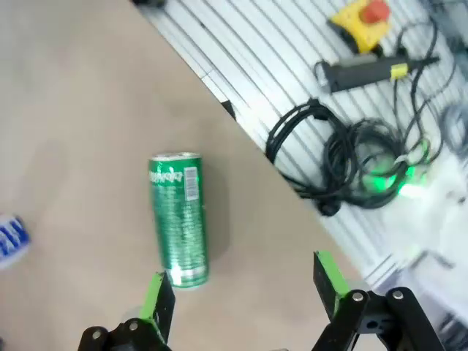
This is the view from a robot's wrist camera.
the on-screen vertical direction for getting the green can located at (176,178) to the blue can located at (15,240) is down
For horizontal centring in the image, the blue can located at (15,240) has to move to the right.
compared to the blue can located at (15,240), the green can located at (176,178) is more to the right in this shot.
